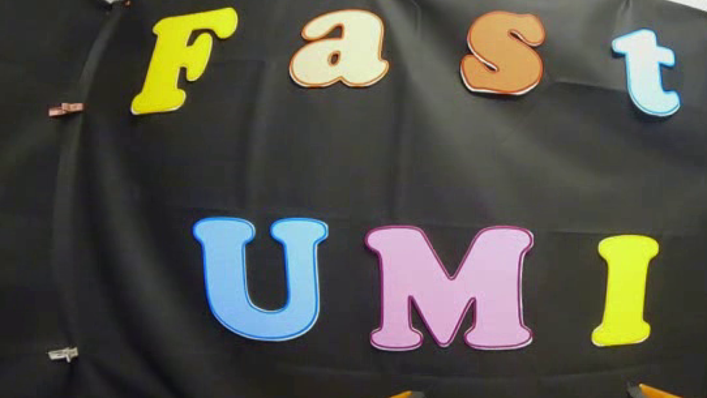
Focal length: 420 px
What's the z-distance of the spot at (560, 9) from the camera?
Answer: ~84.7 cm
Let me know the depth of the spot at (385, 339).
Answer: ~84.9 cm
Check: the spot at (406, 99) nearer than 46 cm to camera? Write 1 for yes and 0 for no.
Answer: 0
